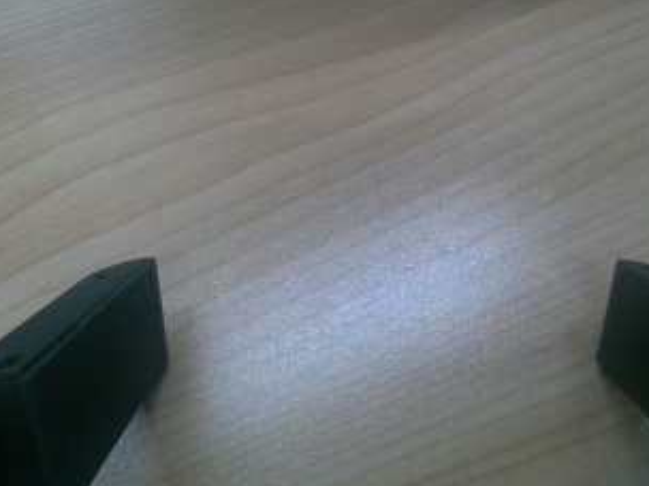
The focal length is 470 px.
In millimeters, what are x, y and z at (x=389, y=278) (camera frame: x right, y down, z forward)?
(19, 10, 136)

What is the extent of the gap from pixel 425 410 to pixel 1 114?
0.588ft

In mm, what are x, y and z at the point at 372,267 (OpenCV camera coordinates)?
(14, 7, 138)

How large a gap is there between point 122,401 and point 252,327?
51 millimetres

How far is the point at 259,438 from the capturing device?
118 millimetres

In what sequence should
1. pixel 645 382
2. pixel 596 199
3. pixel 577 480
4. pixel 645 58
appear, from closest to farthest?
pixel 645 382 → pixel 577 480 → pixel 596 199 → pixel 645 58

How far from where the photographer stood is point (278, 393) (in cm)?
12.2

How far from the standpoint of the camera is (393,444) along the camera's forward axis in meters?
0.12

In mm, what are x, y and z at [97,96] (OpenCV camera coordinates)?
(-84, -54, 175)

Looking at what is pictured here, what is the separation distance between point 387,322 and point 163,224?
0.08 metres

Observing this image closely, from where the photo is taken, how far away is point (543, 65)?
17.5 centimetres

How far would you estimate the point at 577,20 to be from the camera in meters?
0.19

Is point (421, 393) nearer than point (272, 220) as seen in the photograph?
Yes

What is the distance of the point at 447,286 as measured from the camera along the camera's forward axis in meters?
0.13

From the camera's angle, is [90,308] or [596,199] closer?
[90,308]

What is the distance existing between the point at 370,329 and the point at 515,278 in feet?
0.15

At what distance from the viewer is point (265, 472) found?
0.11m

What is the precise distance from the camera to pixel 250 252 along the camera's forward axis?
0.465 ft

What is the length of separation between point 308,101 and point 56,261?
3.89 inches

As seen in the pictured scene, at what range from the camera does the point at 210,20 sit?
7.68 inches

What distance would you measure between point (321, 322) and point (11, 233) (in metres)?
0.10

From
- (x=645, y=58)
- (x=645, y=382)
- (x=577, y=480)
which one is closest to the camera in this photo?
(x=645, y=382)
